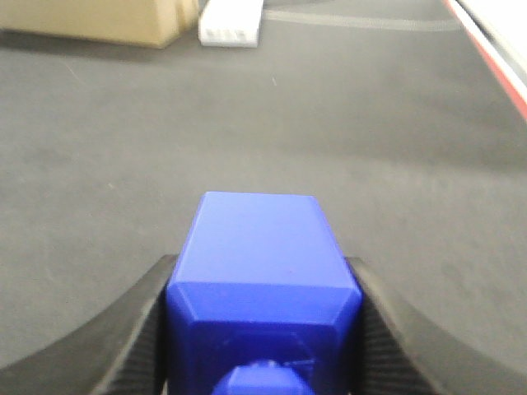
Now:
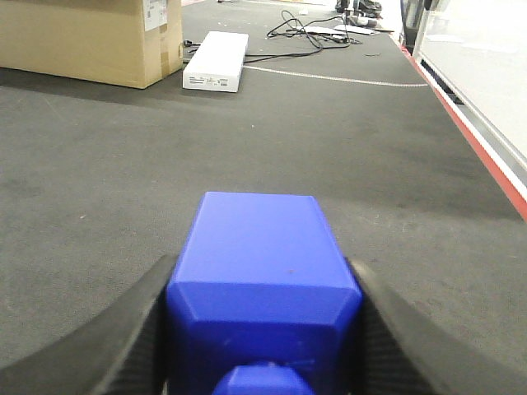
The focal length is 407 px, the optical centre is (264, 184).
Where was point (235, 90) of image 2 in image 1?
[255, 42]
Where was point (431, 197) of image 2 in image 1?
[463, 151]
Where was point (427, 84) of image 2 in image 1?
[458, 21]
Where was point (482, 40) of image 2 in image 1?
out of view
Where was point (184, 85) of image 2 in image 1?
[202, 40]
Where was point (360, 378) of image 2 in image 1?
on the gripper
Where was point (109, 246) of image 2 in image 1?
[139, 214]
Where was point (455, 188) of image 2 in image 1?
[489, 141]
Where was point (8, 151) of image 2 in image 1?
[34, 120]
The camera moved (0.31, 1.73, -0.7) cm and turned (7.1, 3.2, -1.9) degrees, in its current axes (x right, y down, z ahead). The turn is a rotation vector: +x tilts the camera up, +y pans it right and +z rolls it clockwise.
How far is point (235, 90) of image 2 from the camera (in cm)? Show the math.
In image 1: (255, 42)
Lens distortion: small
Corrected for the turn = (255, 42) rotated by (-7.1, -3.2, 1.9) degrees = (237, 96)
Parallax in y = 96 − 90 = 6 px, too small to triangulate
Estimated depth ≈ 103.1 cm
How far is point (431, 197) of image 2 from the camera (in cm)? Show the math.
In image 1: (463, 151)
Lens distortion: small
Corrected for the turn = (463, 151) rotated by (-7.1, -3.2, 1.9) degrees = (435, 208)
Parallax in y = 208 − 197 = 11 px
Pixels from centre = 208 − 184 = 24 px
Depth = (focal length × move down − pixels from centre × move ahead) / parallax = (407 × 1.73 − 24 × (-0.7)) / 11 = (704.11 − (-16.8)) / 11 = 720.91 / 11 = 65.5 cm
